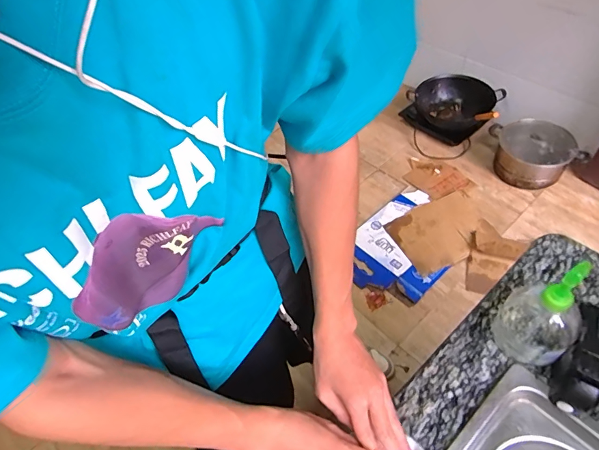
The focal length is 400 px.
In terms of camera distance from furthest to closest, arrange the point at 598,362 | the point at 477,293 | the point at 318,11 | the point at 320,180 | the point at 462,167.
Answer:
the point at 462,167 > the point at 477,293 > the point at 598,362 > the point at 320,180 > the point at 318,11

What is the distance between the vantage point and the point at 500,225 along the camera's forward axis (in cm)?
154.2

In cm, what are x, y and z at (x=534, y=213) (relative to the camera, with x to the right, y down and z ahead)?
(90.7, -4.4, 155.2)

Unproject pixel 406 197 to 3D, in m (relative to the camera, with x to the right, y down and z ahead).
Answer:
(0.451, -0.117, 1.682)

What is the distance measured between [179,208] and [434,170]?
164.2 centimetres

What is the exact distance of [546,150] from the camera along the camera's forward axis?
1.539 meters

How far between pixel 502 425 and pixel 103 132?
55.3 centimetres

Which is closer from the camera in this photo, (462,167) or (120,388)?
(120,388)

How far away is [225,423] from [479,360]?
1.164 ft

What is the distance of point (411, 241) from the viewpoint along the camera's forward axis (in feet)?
5.059

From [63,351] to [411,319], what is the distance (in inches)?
47.83

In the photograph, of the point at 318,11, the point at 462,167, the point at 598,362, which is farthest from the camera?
the point at 462,167

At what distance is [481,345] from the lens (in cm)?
55.8

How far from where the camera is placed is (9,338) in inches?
9.88

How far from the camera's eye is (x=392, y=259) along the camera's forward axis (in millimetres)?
1505

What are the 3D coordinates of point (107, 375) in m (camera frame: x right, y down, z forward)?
(-0.162, 0.127, 0.332)

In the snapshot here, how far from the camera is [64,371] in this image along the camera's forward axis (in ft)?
1.006

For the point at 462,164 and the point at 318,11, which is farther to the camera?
the point at 462,164

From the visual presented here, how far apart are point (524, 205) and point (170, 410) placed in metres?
1.604

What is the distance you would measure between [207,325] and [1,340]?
225 mm

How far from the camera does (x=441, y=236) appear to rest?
4.991 feet

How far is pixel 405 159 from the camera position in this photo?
1812mm

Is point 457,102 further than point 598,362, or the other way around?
point 457,102
